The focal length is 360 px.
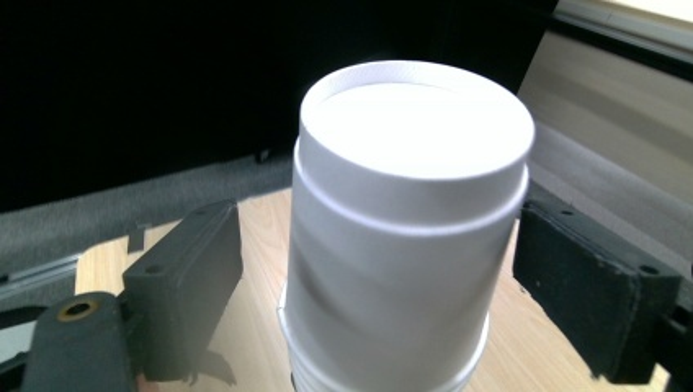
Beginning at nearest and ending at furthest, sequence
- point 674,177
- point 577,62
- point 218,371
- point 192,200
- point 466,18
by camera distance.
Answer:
point 218,371 → point 466,18 → point 674,177 → point 577,62 → point 192,200

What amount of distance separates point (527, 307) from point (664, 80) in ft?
3.850

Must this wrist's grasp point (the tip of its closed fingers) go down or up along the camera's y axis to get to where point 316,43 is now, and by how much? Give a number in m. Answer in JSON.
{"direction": "up", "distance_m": 0.494}

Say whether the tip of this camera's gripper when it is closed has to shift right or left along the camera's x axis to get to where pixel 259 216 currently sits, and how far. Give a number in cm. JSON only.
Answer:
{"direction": "left", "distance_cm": 14.0}

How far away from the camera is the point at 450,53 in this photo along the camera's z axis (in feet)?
3.542

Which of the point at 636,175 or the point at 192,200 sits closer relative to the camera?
the point at 636,175

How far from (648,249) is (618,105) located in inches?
22.06

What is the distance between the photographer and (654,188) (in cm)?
125.0

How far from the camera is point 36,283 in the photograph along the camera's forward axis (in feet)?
3.951

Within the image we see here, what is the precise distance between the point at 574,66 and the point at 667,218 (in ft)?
2.105

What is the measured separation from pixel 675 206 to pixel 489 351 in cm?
128.7

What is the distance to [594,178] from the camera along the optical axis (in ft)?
4.671

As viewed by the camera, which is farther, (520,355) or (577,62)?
(577,62)

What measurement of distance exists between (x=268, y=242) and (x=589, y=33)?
3.244ft

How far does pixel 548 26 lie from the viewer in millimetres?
1007

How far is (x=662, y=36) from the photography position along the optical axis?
41.76 inches

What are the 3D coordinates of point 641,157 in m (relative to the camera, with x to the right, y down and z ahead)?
(1.046, -0.134, 1.247)

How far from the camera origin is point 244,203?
556 mm

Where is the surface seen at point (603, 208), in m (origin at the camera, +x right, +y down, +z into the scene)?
(1.053, 0.053, 1.439)

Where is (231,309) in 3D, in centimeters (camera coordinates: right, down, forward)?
(-13.7, 13.6, 42.3)

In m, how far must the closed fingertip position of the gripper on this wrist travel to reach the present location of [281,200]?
0.462

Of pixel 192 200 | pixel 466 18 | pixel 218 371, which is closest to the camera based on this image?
pixel 218 371

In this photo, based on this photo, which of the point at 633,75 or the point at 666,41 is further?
the point at 633,75

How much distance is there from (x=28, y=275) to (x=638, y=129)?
2.180m

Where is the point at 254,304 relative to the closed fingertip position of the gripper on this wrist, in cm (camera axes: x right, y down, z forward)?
(-11.9, 12.5, 31.5)

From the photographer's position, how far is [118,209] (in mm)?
1488

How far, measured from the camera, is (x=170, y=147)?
119.3 cm
